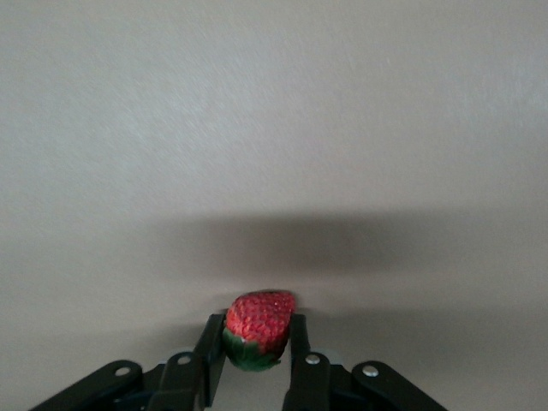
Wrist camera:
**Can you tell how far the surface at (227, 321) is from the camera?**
144 mm

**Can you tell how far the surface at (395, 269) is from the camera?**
167 mm

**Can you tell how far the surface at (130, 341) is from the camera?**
166 mm

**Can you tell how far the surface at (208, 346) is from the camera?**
131 mm

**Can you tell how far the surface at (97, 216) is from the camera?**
160 mm

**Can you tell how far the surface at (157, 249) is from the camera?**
162 mm

